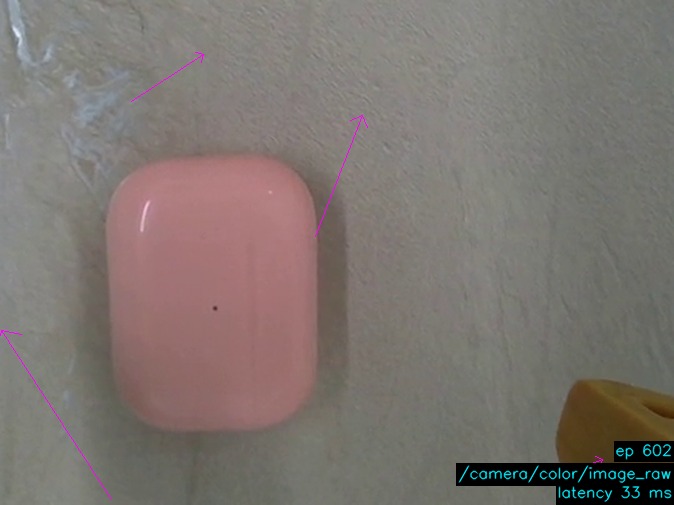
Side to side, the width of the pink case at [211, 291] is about 45 millimeters.
